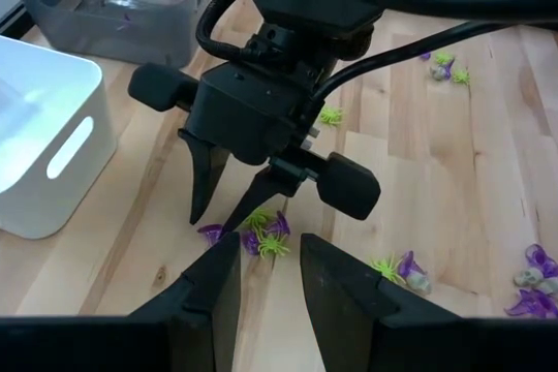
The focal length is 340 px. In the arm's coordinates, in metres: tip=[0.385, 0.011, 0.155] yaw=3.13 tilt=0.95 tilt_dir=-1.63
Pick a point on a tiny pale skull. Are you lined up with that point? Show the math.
Tiny pale skull: at (531, 275)
Where the gripper would land if lowered vertically: (243, 340)
Gap right in the picture ≈ 0.236 m
Gap up in the picture ≈ 0.050 m
Picture right, in the arm's axes = (cos(yaw), sin(yaw)) = (cos(3.13), sin(3.13)) = (-1.000, 0.012)
Picture up, in the arm's axes = (-sin(yaw), cos(yaw)) = (-0.012, -1.000)
Move = gap right · picture right + gap up · picture up = 0.236 · (-1.000, 0.012) + 0.050 · (-0.012, -1.000) = (-0.237, -0.047) m
Target = tip + move = (0.385, 0.011) + (-0.237, -0.047) = (0.148, -0.036) m
Distance to move = √((-0.237)² + (-0.047)²) = 0.242 m
Lined up (within 0.02 m)? 0.242 ≥ 0.02, so no
